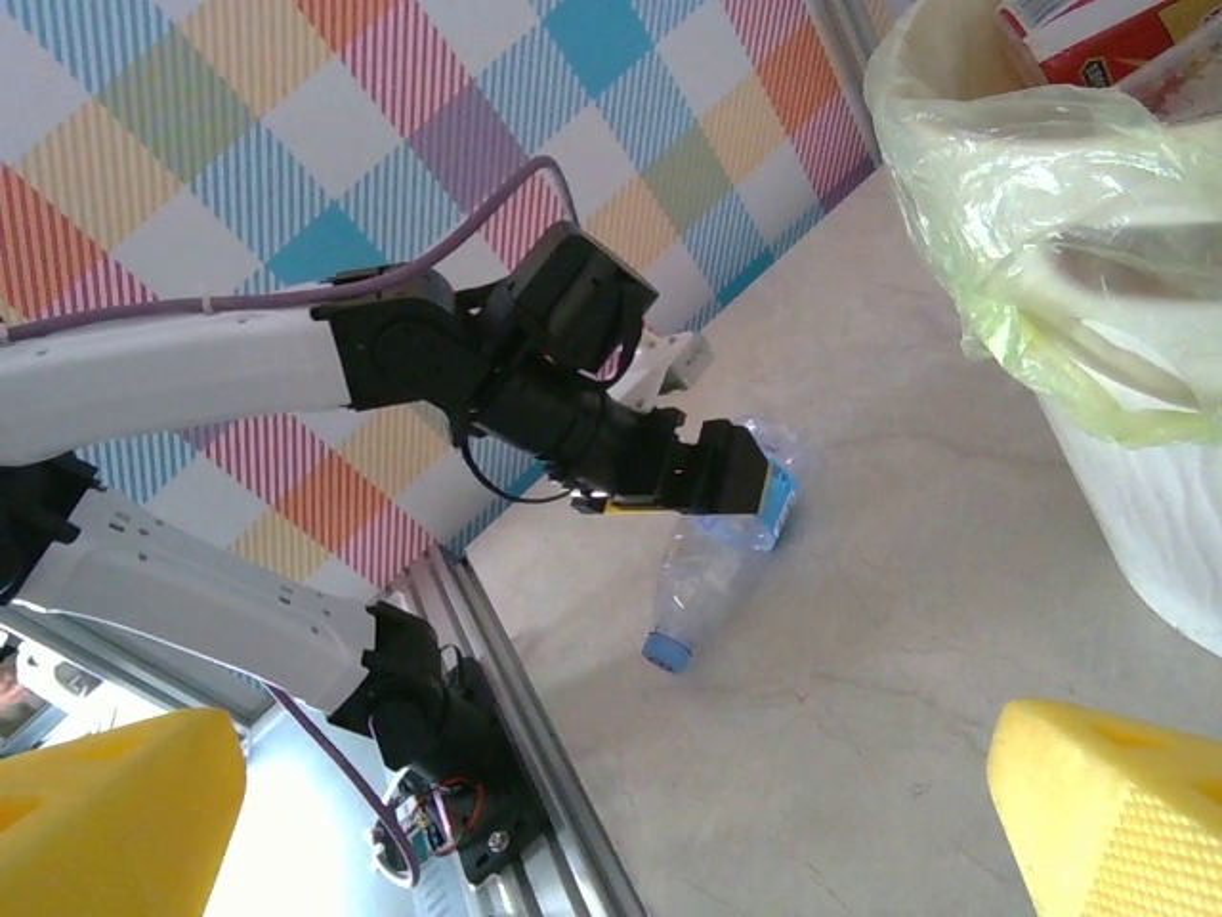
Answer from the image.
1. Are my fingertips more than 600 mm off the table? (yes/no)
No
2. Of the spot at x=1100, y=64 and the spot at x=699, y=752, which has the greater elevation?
The spot at x=1100, y=64
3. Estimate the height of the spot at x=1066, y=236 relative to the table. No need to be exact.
283 mm
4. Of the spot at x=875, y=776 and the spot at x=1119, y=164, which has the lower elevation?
The spot at x=875, y=776
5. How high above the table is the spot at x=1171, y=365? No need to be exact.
237 mm
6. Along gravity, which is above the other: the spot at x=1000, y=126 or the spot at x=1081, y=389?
The spot at x=1000, y=126
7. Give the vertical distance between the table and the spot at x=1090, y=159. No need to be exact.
297 mm
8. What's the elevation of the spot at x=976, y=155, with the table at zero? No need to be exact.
299 mm
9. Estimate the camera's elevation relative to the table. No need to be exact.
411 mm
